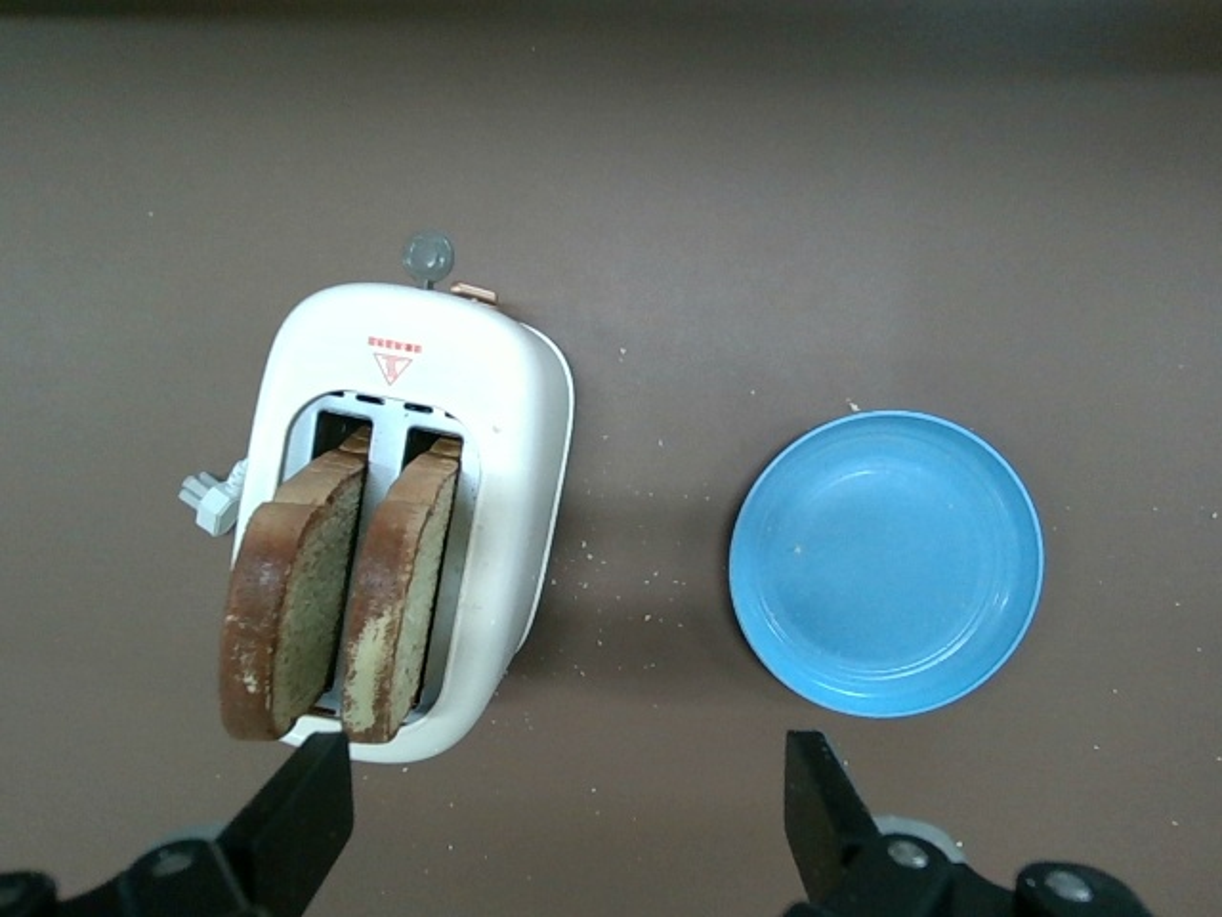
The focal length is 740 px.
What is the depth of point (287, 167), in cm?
47.3
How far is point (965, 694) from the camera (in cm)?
49.6
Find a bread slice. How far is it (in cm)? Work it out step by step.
Pixel: (294, 554)
Edge pixels: (263, 738), (307, 464)
Size in the image = sqrt((307 - 263)^2 + (738 - 464)^2) = 278 px
True size ≈ 10.6 cm
Distance = focal length * true size / size in the image = 740 * 10.6 / 278 = 28.2 cm
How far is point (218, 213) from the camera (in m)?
0.48
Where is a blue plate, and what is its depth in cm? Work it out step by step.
Pixel: (888, 545)
Edge pixels: (730, 563), (1043, 563)
Size in the image = 1043 - 730 = 313 px
True size ≈ 19.7 cm
Distance = focal length * true size / size in the image = 740 * 19.7 / 313 = 46.6 cm
